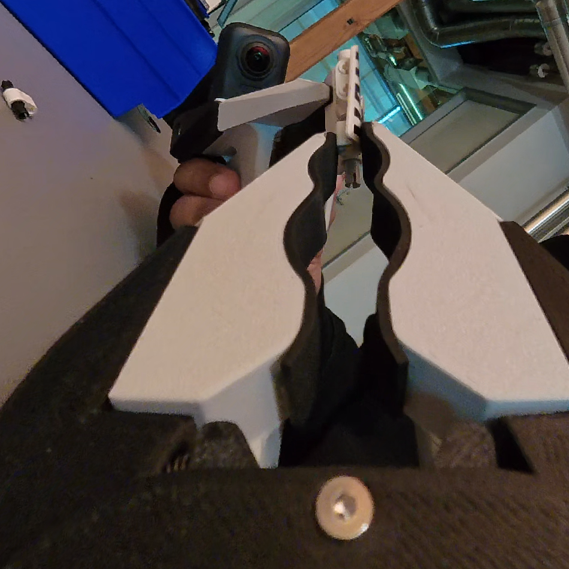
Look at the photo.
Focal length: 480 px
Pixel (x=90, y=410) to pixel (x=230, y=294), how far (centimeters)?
Somewhere around 2.4 centimeters.
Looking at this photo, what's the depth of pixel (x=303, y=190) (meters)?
About 0.103 meters.
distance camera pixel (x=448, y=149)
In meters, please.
3.507 meters or so.
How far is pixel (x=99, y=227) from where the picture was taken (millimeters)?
I'd estimate 255 millimeters.
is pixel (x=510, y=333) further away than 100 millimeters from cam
no
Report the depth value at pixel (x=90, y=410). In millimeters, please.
Pixel (x=90, y=410) sits about 72 millimeters away.
